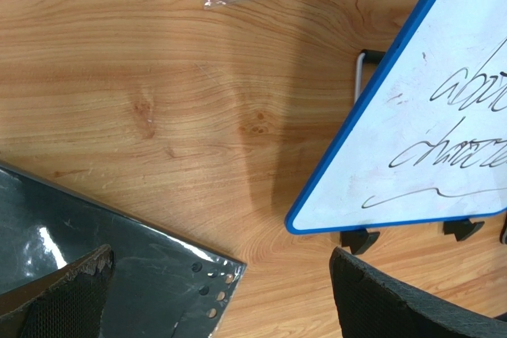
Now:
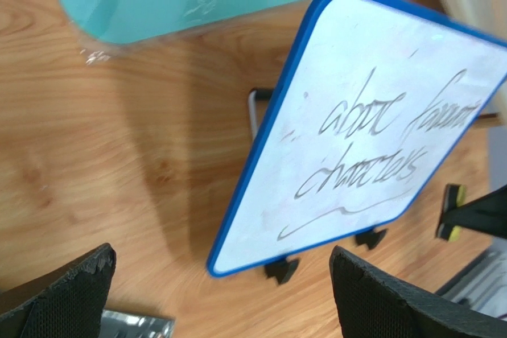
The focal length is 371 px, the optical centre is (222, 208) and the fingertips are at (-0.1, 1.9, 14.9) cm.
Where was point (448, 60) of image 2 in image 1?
out of view
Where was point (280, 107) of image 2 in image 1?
[393, 65]
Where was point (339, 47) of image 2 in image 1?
[475, 4]
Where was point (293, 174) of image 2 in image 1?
[391, 141]
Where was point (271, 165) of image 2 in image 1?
[369, 128]
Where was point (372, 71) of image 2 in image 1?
out of view
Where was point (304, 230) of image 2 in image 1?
[391, 204]
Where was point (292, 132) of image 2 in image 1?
[400, 95]
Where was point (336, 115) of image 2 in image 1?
[453, 83]
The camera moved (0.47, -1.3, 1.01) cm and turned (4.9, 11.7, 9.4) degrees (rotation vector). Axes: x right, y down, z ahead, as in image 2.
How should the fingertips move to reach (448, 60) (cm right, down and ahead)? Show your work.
Match in image 1: out of view, so can't triangulate
Depth by eye ≈ 27.2 cm
Right of the camera ≈ 16.8 cm
Down from the camera ≈ -11.0 cm
From the fingertips = (right, down, depth) − fingertips = (16.8, -11.0, 27.2) − (-0.1, 1.9, 14.9) = (16.9, -12.9, 12.3) cm
Between the fingers? no
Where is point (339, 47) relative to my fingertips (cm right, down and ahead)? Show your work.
Match in image 1: (475, 4)
Lens distortion: small, but there's too little parallax to triangulate reliably
Depth by eye ≈ 19.7 cm
Right of the camera = (x − centre x) × depth / focal length = (339 − 222) × 19.7 / 371 = 6.2 cm
Down from the camera = (y − centre y) × depth / focal length = (47 − 208) × 19.7 / 371 = -8.5 cm
From the fingertips = (right, down, depth) − fingertips = (6.2, -8.5, 19.7) − (-0.1, 1.9, 14.9) = (6.3, -10.4, 4.8) cm
Between the fingers? no
